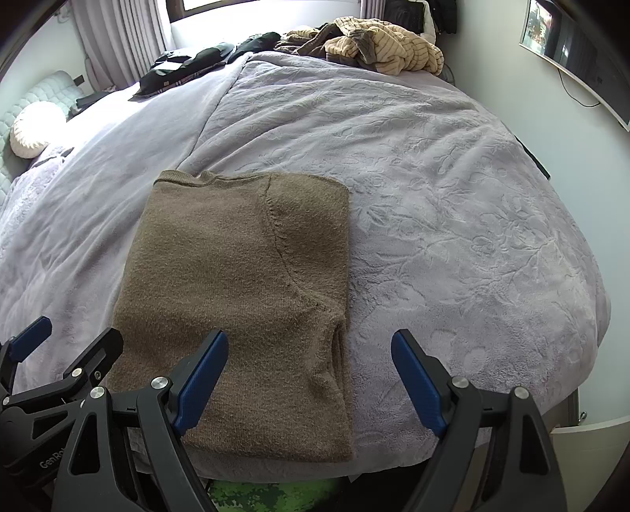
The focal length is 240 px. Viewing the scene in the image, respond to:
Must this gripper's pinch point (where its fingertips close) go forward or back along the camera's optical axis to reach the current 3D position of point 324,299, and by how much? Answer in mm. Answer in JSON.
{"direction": "forward", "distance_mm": 42}

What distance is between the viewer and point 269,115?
14.25 inches

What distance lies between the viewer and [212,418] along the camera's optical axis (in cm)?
12.5

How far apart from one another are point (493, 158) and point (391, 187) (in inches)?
9.02

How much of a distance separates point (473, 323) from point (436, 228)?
0.118 metres

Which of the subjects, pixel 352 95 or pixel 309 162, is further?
pixel 352 95

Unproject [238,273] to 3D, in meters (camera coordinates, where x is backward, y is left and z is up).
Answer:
(-0.185, 0.056, -0.004)

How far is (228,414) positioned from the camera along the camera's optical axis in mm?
126

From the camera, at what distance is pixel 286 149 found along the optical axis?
33.8cm

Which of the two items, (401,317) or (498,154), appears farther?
(498,154)

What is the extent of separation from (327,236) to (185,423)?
0.577 feet

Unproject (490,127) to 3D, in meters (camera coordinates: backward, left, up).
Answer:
(-0.332, -0.382, 0.296)

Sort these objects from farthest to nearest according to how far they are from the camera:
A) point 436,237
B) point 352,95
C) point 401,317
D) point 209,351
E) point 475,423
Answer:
point 352,95 > point 436,237 > point 401,317 > point 209,351 > point 475,423

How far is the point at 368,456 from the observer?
0.438ft

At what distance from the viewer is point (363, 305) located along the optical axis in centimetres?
20.4

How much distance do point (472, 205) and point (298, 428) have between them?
0.315 m

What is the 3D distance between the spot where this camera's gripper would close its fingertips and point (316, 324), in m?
0.030

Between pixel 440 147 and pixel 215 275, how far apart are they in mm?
393

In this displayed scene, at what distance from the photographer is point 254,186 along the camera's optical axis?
0.249m

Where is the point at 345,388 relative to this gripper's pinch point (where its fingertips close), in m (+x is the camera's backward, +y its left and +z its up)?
(-0.016, -0.023, -0.043)

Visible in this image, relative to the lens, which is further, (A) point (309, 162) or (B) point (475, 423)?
(A) point (309, 162)

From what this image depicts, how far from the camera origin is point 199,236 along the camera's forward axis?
19.9cm

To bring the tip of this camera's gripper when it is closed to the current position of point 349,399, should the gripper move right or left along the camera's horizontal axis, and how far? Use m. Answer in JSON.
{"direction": "right", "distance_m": 0.026}

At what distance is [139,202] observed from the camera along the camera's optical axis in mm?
280

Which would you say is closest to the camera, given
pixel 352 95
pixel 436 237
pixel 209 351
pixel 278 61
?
pixel 209 351

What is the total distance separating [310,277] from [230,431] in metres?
0.129

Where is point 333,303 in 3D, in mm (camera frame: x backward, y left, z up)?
(-169, -17, -24)
